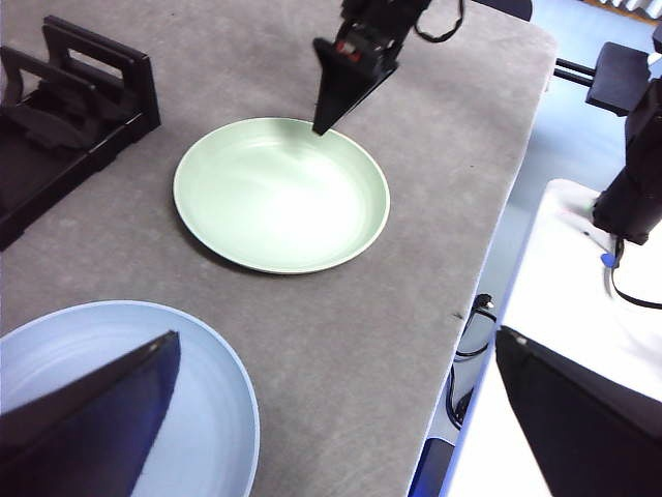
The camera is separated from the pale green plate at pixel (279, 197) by 46 cm.
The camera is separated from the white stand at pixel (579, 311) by 43 cm.
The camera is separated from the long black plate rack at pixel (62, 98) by 46 cm.
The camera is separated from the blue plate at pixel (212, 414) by 32 cm.
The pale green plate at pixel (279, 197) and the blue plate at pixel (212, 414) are 22 cm apart.
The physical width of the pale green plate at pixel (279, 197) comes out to 20 cm.
